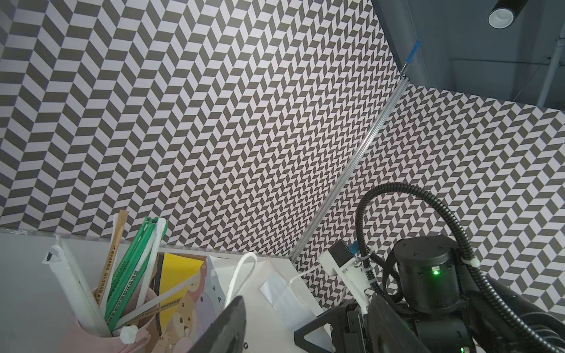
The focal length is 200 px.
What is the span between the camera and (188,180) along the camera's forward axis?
562mm

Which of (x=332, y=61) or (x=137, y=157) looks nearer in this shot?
(x=137, y=157)

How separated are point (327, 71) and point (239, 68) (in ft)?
0.99

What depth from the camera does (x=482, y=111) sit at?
0.65 metres

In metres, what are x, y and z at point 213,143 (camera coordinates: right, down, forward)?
(-0.257, -0.131, 0.557)

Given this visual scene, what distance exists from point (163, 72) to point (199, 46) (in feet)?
0.32

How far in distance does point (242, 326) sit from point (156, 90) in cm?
54.0

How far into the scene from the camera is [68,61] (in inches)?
14.10

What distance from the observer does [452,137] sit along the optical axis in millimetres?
690

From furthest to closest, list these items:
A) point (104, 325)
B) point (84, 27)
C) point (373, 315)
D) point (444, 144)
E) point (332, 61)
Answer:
1. point (444, 144)
2. point (332, 61)
3. point (84, 27)
4. point (104, 325)
5. point (373, 315)

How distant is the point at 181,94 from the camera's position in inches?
18.40

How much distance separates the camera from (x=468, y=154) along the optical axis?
0.65 m

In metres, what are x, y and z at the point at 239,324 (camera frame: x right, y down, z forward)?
(-0.027, 0.051, 0.081)

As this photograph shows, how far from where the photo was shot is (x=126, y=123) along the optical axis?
17.14 inches

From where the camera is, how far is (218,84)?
1.640 feet

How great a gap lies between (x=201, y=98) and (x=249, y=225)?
1.441 ft

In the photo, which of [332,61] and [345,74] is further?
[345,74]

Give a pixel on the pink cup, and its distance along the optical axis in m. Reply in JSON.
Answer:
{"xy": [90, 339], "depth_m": 0.253}
